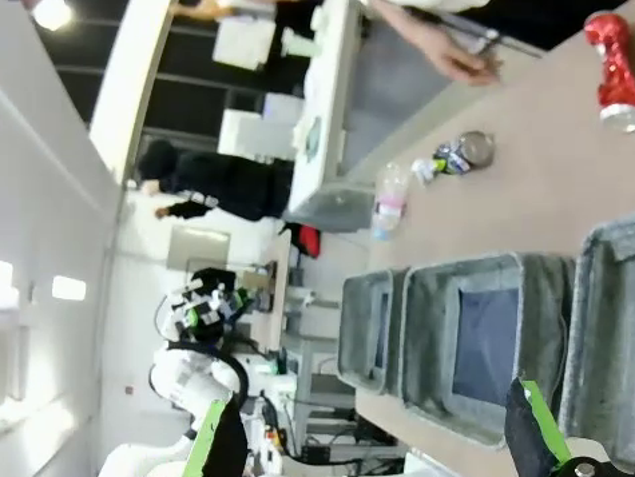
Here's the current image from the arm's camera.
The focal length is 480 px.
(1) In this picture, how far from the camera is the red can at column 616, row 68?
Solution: The depth is 0.41 metres.
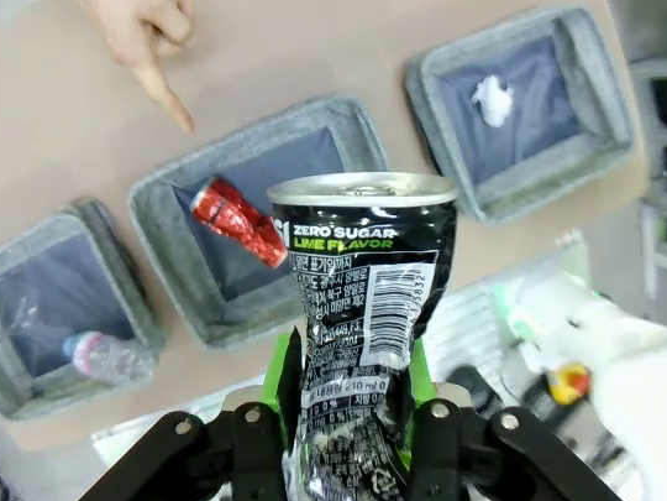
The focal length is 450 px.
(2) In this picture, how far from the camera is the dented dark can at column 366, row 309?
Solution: The depth is 0.12 metres.
